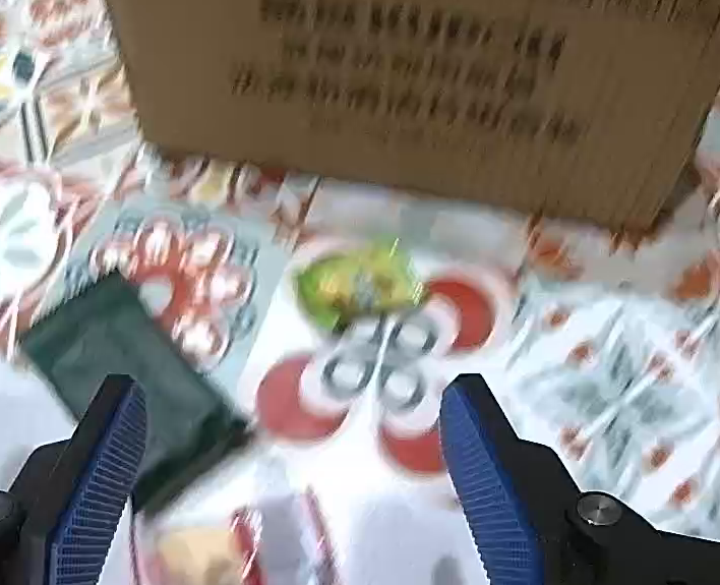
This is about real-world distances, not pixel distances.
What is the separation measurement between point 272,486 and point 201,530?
0.091 ft

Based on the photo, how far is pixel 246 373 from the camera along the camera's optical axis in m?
0.23

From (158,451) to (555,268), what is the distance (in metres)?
0.17

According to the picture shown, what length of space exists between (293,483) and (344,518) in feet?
0.07

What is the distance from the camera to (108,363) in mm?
213

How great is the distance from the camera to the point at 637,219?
0.25 m

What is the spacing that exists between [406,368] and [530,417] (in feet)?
0.16

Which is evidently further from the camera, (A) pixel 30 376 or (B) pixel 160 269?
(B) pixel 160 269

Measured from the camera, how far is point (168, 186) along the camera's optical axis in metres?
0.27

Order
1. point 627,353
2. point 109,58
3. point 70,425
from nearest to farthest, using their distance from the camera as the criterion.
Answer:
point 70,425, point 627,353, point 109,58

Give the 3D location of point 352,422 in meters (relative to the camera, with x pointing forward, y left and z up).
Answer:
(0.216, 0.002, -0.046)

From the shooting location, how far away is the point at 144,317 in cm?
22.5

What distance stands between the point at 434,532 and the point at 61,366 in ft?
0.47

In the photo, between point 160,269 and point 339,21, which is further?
point 160,269

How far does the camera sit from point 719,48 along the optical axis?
0.17 metres

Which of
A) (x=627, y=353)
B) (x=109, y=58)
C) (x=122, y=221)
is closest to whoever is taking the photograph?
(x=627, y=353)

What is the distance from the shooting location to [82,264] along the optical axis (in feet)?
0.81

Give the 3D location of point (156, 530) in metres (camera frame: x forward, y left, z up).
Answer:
(0.191, 0.066, -0.081)

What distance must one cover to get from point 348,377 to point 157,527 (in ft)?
0.28

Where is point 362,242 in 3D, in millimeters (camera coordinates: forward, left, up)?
(258, -1, 20)

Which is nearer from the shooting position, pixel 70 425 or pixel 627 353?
pixel 70 425

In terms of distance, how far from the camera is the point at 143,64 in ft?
0.76

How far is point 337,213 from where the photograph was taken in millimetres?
266
